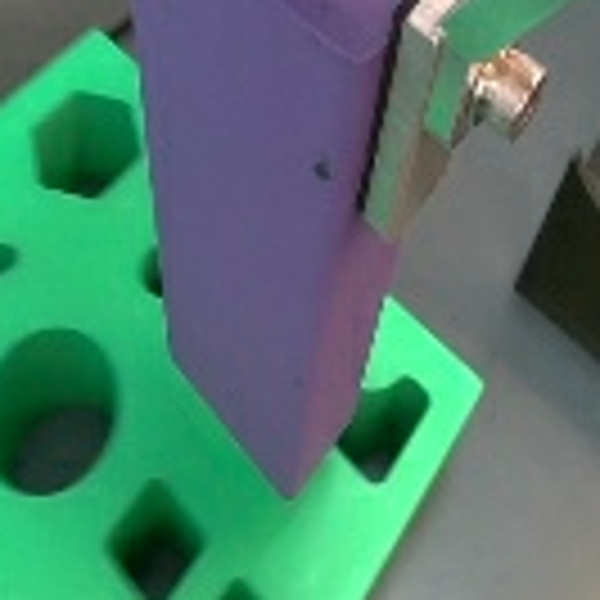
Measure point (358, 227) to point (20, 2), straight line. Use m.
0.307
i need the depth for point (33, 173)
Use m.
0.300
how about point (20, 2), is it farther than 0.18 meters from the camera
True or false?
True
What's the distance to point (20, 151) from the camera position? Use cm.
30.4
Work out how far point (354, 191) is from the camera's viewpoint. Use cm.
13.1
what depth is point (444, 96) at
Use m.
0.112
